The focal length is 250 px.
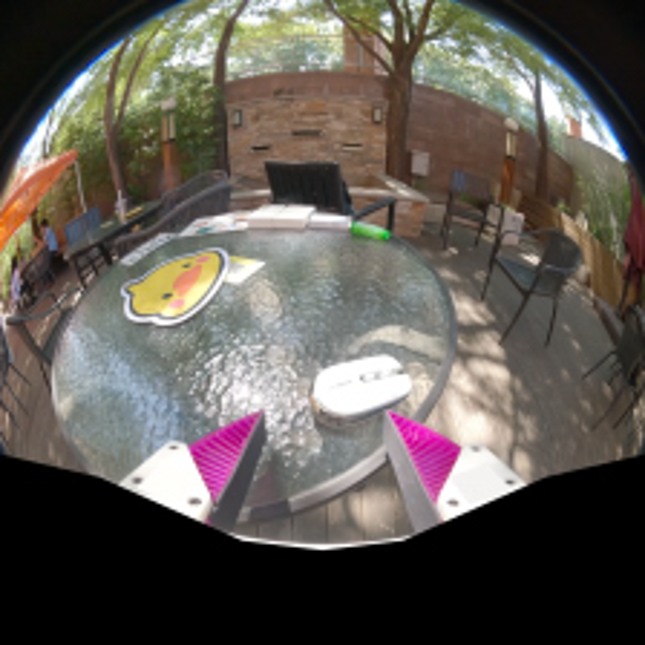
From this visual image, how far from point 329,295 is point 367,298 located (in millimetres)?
56

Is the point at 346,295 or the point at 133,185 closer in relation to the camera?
the point at 346,295

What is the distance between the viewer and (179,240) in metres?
0.56

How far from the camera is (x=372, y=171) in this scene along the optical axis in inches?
142.09

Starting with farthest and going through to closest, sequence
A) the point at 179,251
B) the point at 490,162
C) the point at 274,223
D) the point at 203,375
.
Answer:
the point at 490,162, the point at 274,223, the point at 179,251, the point at 203,375

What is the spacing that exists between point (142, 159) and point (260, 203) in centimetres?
266.5

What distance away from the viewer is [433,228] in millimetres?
2790

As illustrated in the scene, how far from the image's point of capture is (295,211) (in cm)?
61.7

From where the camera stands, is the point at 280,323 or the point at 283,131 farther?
the point at 283,131

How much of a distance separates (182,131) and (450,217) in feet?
11.58

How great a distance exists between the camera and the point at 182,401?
0.22 metres

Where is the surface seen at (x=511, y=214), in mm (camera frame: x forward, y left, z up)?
(2396, -2512, 1430)

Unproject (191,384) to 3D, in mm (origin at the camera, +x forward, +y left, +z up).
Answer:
(240, 142, -68)

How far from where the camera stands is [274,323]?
31.9cm

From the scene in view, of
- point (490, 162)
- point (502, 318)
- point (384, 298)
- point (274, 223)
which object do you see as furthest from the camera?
point (490, 162)

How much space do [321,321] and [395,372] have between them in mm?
125

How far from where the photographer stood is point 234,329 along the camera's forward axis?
310mm

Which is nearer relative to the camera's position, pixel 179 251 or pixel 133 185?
pixel 179 251

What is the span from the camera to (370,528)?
2.087ft

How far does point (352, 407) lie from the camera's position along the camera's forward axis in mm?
211

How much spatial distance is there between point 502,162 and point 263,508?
6.00 meters

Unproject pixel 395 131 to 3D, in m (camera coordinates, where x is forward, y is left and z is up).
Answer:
(2.998, -1.159, 3.024)

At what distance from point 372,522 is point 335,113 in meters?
4.58
